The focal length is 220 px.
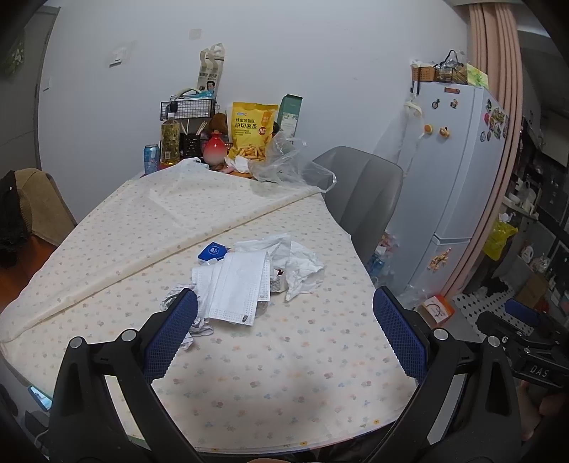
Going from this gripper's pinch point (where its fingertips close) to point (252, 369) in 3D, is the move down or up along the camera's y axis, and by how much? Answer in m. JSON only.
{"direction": "down", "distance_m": 0.133}

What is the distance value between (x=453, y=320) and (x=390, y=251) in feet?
2.634

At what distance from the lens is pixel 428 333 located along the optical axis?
6.3 centimetres

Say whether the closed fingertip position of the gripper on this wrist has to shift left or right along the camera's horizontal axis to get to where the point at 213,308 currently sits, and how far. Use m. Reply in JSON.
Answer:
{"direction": "left", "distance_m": 0.082}

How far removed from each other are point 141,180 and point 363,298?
2.369 ft

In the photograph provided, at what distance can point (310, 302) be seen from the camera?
1.081 ft

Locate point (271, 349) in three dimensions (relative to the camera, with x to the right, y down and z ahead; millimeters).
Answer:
(-17, 154, 248)

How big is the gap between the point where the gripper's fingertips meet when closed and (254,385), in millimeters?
164

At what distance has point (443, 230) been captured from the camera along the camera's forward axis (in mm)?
937

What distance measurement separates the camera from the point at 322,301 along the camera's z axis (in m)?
0.334

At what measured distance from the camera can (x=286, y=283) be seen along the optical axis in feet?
1.065

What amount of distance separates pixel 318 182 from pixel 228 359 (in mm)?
621

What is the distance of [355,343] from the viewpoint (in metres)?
0.268

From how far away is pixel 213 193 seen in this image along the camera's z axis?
2.028 ft

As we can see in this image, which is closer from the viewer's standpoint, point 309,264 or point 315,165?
point 309,264

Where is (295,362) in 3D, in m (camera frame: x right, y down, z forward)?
(0.014, 0.167, 0.236)

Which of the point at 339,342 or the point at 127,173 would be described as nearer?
the point at 339,342

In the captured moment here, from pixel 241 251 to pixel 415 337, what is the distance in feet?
0.853

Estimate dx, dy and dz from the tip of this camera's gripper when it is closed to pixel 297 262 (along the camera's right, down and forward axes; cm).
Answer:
(2.0, 1.7, 19.4)

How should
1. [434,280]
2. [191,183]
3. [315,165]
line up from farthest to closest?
1. [434,280]
2. [315,165]
3. [191,183]

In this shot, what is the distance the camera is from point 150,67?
2.537 ft

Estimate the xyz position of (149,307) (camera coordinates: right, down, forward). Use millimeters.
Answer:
(-198, 115, 261)

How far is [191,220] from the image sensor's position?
0.478 meters

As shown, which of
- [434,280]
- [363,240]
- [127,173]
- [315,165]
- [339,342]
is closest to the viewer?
[339,342]

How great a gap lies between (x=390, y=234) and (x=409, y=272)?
0.298m

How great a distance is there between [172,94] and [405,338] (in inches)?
50.58

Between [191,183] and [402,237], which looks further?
[402,237]
